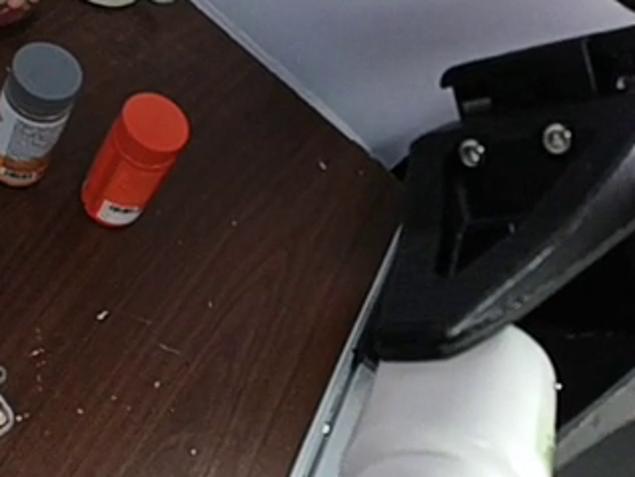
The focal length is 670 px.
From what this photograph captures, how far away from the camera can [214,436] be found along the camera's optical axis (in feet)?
1.60

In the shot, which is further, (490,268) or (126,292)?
(126,292)

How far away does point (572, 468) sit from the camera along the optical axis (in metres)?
0.67

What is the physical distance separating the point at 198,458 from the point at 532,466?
42.7 centimetres

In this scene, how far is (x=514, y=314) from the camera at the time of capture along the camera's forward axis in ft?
0.33

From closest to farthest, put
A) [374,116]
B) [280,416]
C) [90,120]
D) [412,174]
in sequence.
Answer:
[412,174] < [280,416] < [90,120] < [374,116]

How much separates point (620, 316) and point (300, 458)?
1.344 feet

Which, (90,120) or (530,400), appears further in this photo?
(90,120)

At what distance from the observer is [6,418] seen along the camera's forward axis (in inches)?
16.00

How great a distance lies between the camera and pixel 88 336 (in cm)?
47.2

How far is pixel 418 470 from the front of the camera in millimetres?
75

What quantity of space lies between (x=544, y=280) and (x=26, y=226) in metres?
0.46

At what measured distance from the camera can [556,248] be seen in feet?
0.35

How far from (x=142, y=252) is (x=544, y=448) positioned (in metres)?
0.48

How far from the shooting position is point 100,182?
1.612 ft

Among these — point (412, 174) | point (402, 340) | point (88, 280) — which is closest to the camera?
point (402, 340)

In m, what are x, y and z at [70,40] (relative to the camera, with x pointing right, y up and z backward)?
(-0.240, 0.181, -0.598)

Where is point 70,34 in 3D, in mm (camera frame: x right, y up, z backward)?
(-242, 187, -599)

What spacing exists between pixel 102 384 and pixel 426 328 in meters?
0.41

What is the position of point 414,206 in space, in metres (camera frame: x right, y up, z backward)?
(0.020, 0.007, -0.139)

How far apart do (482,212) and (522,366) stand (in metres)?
0.06

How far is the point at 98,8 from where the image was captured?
0.64 m

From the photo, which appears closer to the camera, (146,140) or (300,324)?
(146,140)
